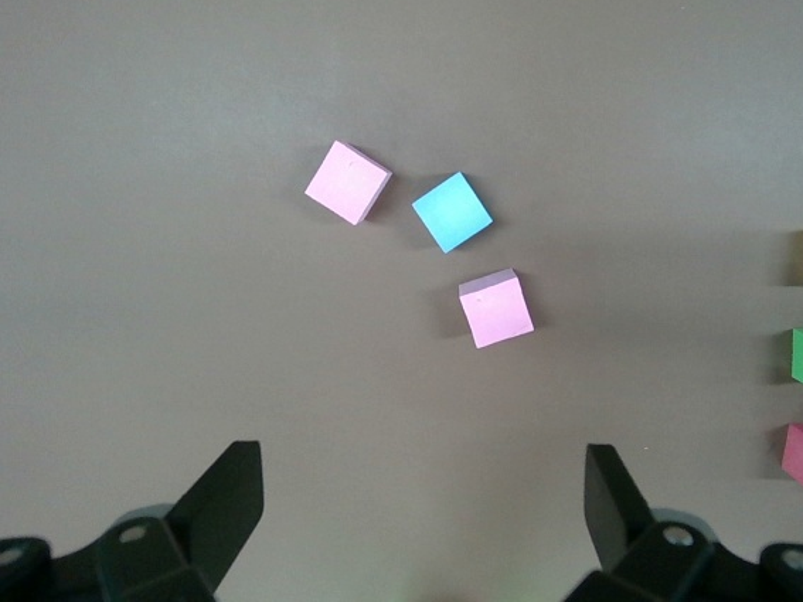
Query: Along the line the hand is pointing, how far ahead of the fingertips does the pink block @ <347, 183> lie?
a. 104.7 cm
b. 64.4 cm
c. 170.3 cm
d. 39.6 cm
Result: d
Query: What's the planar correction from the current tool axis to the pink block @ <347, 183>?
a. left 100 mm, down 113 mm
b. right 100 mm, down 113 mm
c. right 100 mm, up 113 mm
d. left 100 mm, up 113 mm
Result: d
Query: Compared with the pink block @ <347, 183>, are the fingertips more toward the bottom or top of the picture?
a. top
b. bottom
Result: b
